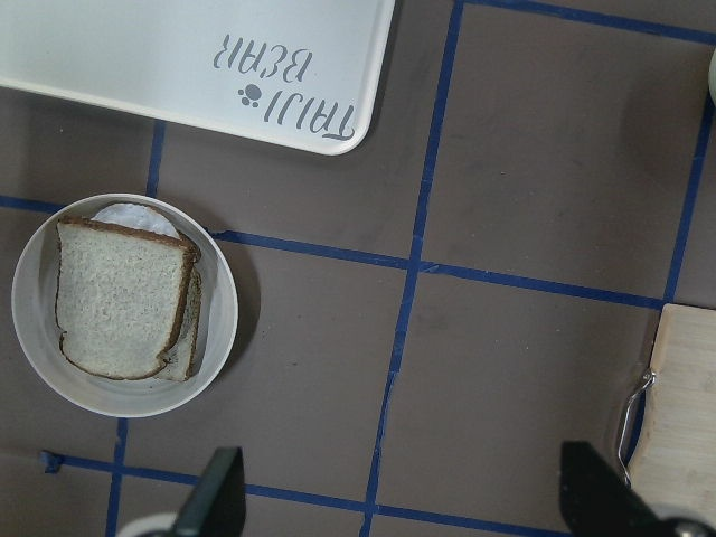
**Shift needed to aim at the bread near (x=123, y=279), excluding any forward motion?
(A) left by 212 millimetres, up by 24 millimetres
(B) left by 212 millimetres, down by 24 millimetres
(C) right by 212 millimetres, up by 24 millimetres
(D) right by 212 millimetres, down by 24 millimetres**
A

**How far forward is the bread near (x=123, y=279), measured from the fingertips along where the gripper points?
(A) 279 millimetres
(B) 710 millimetres
(C) 445 millimetres
(D) 1132 millimetres**
A

